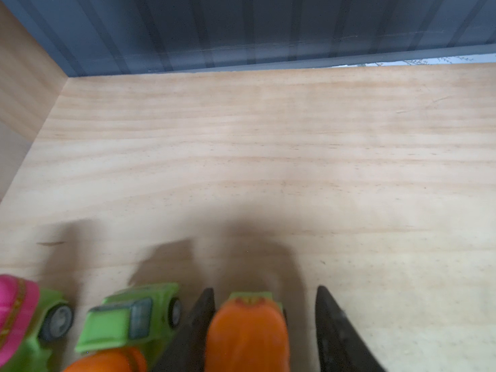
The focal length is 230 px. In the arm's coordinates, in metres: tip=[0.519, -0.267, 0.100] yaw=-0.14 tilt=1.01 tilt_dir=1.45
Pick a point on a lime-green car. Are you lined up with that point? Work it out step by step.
Lime-green car: at (136, 319)
Spot straight below the gripper: (262, 301)
Offset right in the image ≈ -0.045 m
Offset up in the image ≈ -0.005 m
Image right, in the arm's axes = (cos(yaw), sin(yaw)) = (cos(-0.14), sin(-0.14)) = (0.990, -0.140)
Image up, in the arm's axes = (-sin(yaw), cos(yaw)) = (0.140, 0.990)
Move = offset right × image right + offset up × image up = -0.045 × (0.990, -0.140) + (-0.005) × (0.140, 0.990) = (-0.045, 0.001) m
Target = tip + move = (0.519, -0.267) + (-0.045, 0.001) = (0.474, -0.266) m
Length of the move = √((-0.045)² + 0.001²) = 0.045 m
Lined up (within 0.02 m)? 0.045 ≥ 0.02, so no
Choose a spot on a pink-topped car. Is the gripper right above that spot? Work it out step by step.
Pink-topped car: at (2, 315)
Spot straight below the gripper: (262, 301)
Offset right in the image ≈ -0.092 m
Offset up in the image ≈ -0.004 m
Image right, in the arm's axes = (cos(yaw), sin(yaw)) = (cos(-0.14), sin(-0.14)) = (0.990, -0.140)
Image up, in the arm's axes = (-sin(yaw), cos(yaw)) = (0.140, 0.990)
Move = offset right × image right + offset up × image up = -0.092 × (0.990, -0.140) + (-0.004) × (0.140, 0.990) = (-0.092, 0.009) m
Target = tip + move = (0.519, -0.267) + (-0.092, 0.009) = (0.427, -0.258) m
Length of the move = √((-0.092)² + 0.009²) = 0.092 m
Lined up (within 0.02 m)? 0.092 ≥ 0.02, so no
